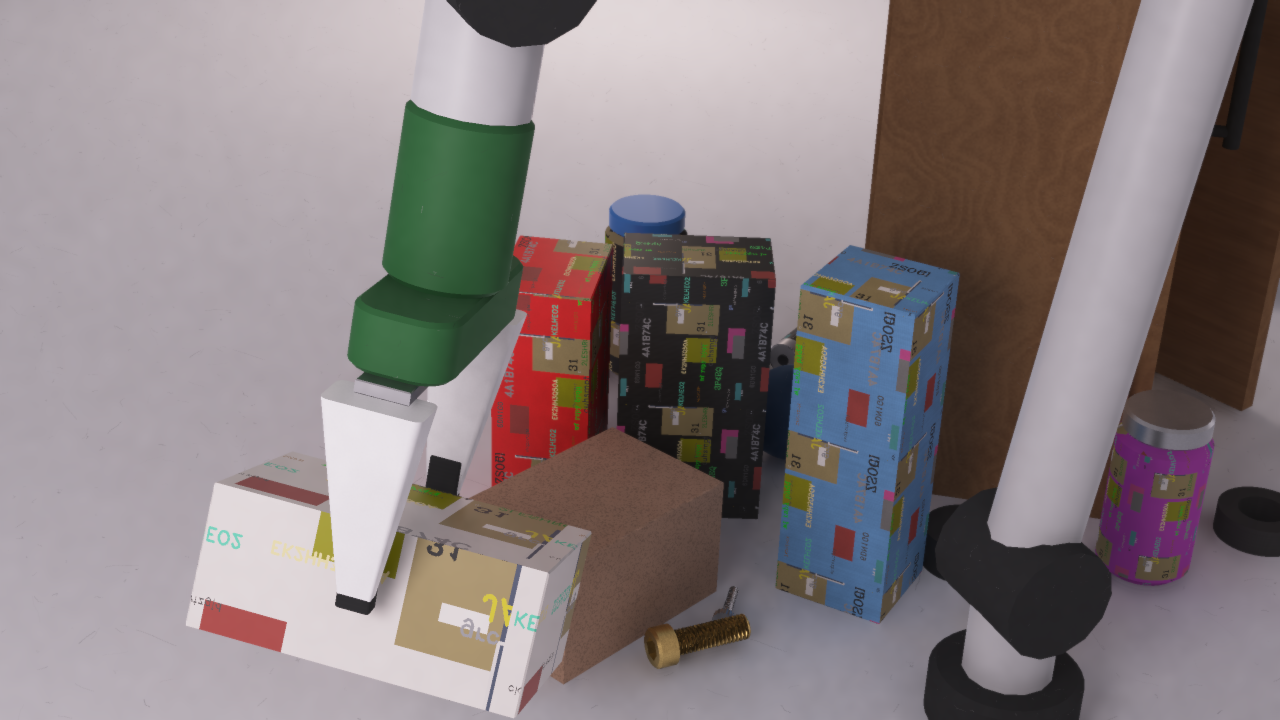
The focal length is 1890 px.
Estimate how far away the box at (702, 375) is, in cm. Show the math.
Actual size ≈ 9.5 cm
Opposite edges: (619, 373), (768, 378)
Size in the image = sqrt((768 - 619)^2 + (378 - 373)^2) = 149 px
Depth = focal length * actual size / size in the image = 1890 * 9.5 / 149 = 120.5 cm
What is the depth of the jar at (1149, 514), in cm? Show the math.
Actual size ≈ 12.5 cm
Opposite edges: (1136, 583), (1174, 391)
Size in the image = sqrt((1174 - 1136)^2 + (583 - 391)^2) = 196 px
Depth = focal length * actual size / size in the image = 1890 * 12.5 / 196 = 120.5 cm
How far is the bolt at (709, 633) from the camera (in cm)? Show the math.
Actual size ≈ 6.4 cm
Opposite edges: (645, 650), (749, 624)
Size in the image = sqrt((749 - 645)^2 + (650 - 624)^2) = 107 px
Depth = focal length * actual size / size in the image = 1890 * 6.4 / 107 = 113.0 cm
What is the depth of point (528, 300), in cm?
117.7
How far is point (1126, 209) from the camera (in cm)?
92.9
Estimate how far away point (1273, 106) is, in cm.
132.1
